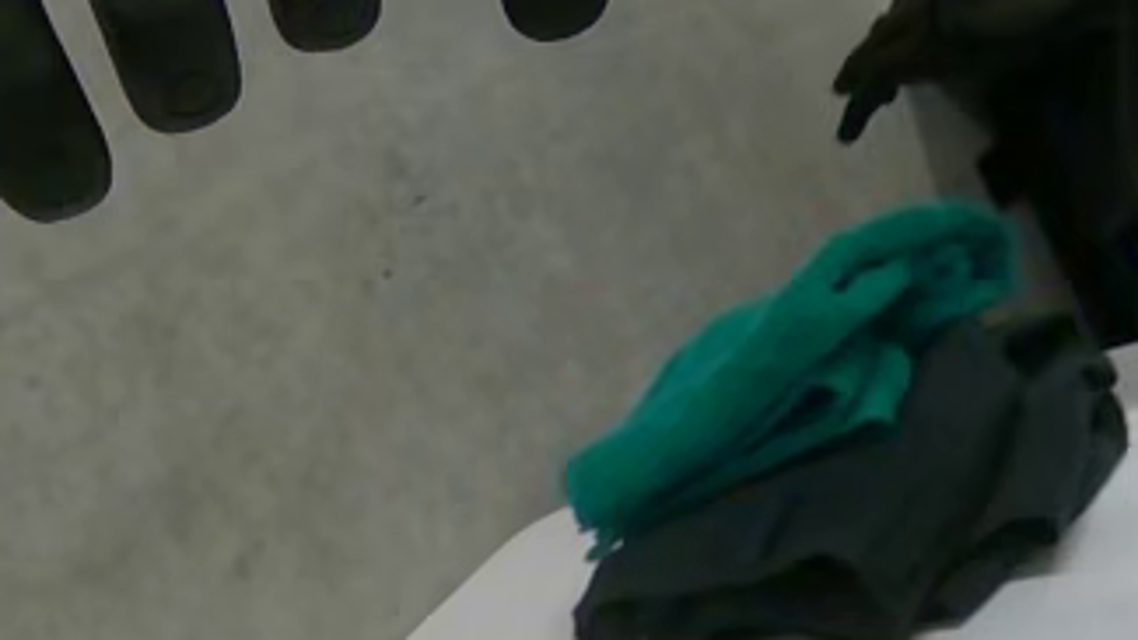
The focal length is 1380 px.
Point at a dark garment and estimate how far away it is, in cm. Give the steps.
Pixel: (866, 543)
Opposite edges: (816, 459), (926, 625)
Apparent size = sqrt((926 - 816)^2 + (625 - 459)^2) = 199 px
Physical size ≈ 8.4 cm
Depth = focal length * physical size / apparent size = 1380 * 8.4 / 199 = 58.3 cm
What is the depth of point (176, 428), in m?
0.819
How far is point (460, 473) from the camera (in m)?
0.987
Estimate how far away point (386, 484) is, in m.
0.933
